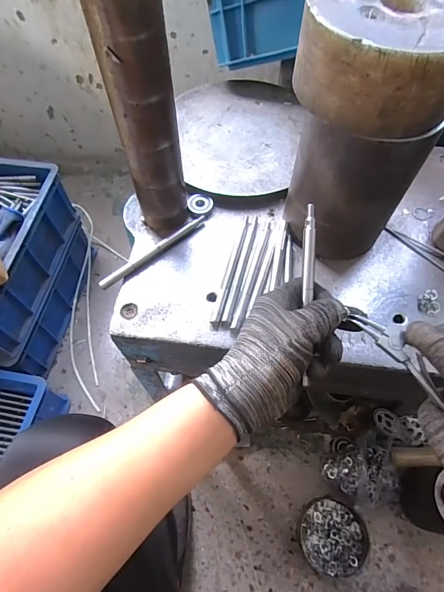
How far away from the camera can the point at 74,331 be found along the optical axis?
35.30 inches

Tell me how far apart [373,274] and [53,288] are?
2.219 feet

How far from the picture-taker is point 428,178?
0.544 m

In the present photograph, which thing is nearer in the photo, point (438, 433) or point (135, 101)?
point (438, 433)

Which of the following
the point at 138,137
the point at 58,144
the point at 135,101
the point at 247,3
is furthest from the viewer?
the point at 58,144

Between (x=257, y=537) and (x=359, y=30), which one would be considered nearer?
(x=359, y=30)

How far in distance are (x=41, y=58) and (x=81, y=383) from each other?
2.712 ft

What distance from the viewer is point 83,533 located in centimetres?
24.0

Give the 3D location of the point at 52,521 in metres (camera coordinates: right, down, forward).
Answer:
(-0.112, 0.149, 0.240)

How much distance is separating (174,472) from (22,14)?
105.3 centimetres

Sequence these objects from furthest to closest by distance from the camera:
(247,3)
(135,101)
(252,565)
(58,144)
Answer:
(58,144), (252,565), (247,3), (135,101)

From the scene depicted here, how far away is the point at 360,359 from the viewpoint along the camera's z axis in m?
0.409

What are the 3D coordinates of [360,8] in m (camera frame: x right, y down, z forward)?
(0.108, -0.223, 0.281)

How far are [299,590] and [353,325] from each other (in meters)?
0.613

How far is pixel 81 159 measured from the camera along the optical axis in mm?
1181

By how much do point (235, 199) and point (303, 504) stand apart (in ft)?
1.985

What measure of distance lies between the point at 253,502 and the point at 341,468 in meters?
0.188

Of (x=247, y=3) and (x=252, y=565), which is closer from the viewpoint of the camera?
(x=247, y=3)

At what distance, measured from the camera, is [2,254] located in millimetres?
679

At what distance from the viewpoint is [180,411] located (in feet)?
0.917

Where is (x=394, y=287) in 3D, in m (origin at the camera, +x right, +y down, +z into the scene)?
(0.216, -0.011, 0.453)

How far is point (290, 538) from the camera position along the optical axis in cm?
69.4

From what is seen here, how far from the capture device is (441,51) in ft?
0.828
